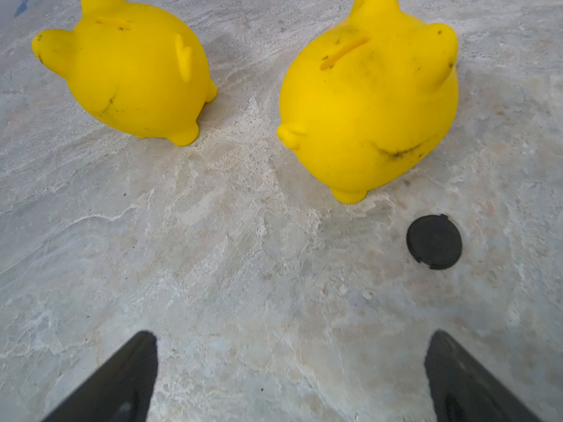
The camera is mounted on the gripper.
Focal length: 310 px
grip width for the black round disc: 1.4 inches
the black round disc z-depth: 8.5 inches
